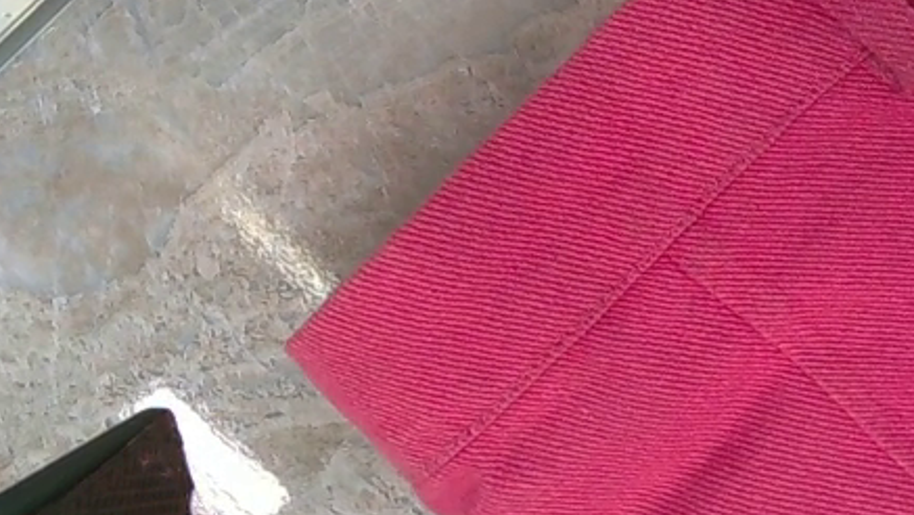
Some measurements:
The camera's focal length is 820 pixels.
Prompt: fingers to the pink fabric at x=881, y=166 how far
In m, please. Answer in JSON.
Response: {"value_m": 0.102}

